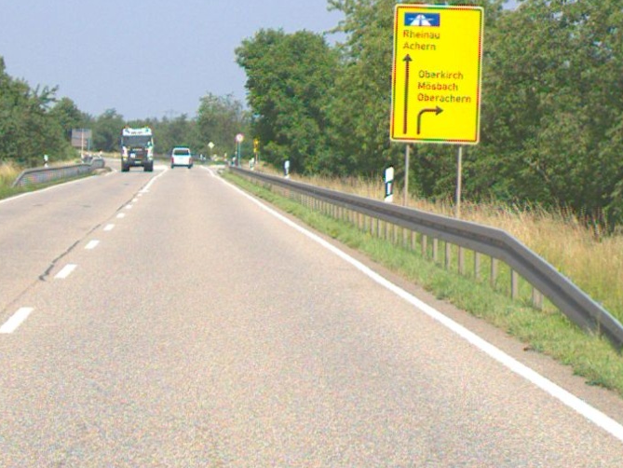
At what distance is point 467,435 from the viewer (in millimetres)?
16983

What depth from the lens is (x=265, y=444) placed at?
16.4 meters

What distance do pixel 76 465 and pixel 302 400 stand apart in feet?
13.9

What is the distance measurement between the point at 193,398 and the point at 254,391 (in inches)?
23.9

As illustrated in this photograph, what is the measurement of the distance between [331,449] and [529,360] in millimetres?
7095

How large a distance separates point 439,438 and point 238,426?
1225 mm

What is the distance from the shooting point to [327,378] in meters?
21.1

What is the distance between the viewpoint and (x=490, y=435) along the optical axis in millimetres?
17033

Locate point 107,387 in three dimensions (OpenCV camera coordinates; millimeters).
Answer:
(-1288, 962, 20118)

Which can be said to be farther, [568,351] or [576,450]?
[568,351]

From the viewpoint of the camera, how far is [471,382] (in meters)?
20.9

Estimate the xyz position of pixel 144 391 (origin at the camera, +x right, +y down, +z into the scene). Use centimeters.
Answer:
(-102, 96, 1963)

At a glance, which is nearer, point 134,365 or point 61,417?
point 61,417

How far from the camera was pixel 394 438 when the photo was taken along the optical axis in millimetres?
16927

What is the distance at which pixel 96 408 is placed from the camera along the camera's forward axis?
18490 mm

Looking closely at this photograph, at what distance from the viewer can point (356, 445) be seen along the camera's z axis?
54.2ft

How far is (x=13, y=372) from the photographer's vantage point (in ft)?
69.4

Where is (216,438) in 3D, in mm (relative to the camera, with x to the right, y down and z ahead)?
(-500, 1068, 16803)

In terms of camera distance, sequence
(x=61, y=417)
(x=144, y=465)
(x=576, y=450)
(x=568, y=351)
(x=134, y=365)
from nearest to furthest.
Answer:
(x=144, y=465), (x=576, y=450), (x=61, y=417), (x=134, y=365), (x=568, y=351)

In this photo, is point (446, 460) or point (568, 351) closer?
point (446, 460)

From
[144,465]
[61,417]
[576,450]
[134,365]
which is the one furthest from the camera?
[134,365]

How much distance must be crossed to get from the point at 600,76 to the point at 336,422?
4659 cm

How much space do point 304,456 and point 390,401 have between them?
11.6 ft
